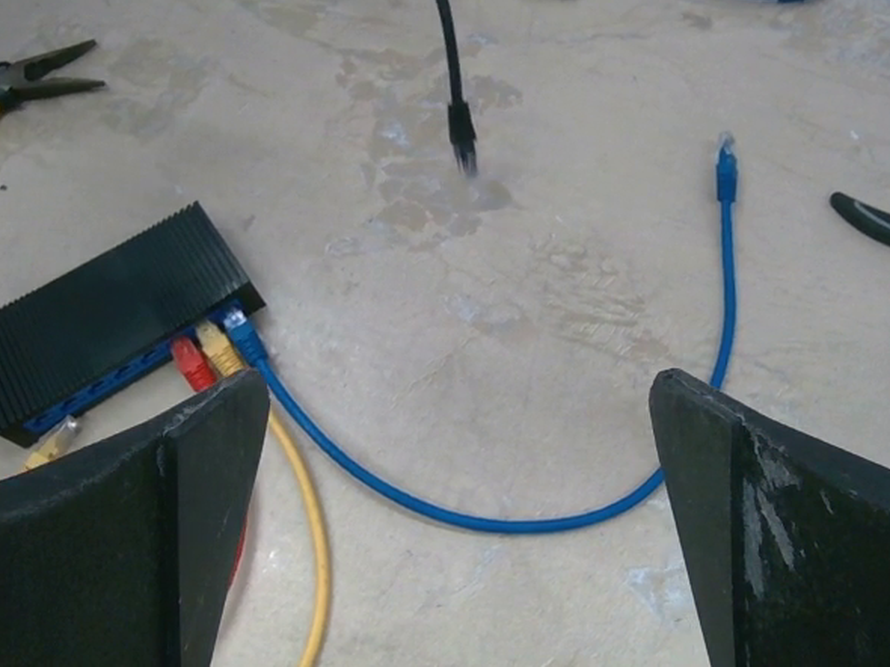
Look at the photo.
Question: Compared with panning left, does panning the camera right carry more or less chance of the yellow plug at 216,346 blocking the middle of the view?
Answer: less

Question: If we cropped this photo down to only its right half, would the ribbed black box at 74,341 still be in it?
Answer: no

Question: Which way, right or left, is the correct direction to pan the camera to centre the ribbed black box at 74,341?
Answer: left

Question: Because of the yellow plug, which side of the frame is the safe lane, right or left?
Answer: right

